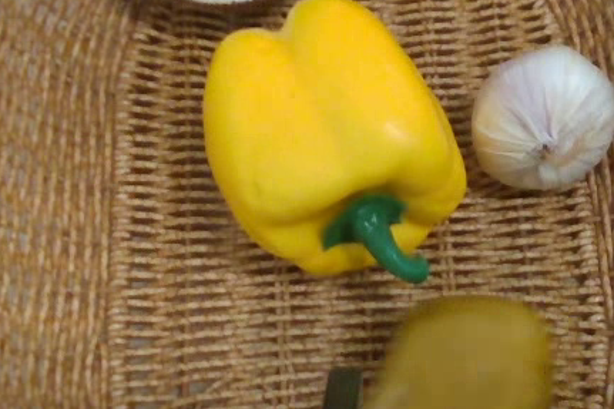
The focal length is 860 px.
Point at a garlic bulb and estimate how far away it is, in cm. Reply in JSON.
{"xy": [544, 114], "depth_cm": 27.9}
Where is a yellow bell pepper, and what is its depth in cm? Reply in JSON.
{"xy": [324, 136], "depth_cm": 24.9}
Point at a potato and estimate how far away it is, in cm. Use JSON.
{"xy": [459, 401], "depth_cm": 26.2}
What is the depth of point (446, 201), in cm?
27.6
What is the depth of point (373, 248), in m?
0.264
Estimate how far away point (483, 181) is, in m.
0.318
